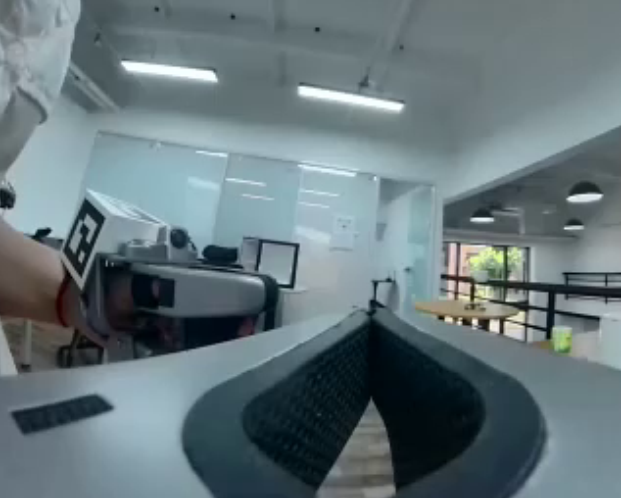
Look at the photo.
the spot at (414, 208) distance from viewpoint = 5005 mm.
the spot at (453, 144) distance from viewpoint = 4243 mm.
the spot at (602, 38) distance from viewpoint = 1275 mm.
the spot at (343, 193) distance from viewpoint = 4409 mm.
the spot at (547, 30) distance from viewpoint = 1867 mm.
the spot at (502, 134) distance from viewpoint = 2887 mm.
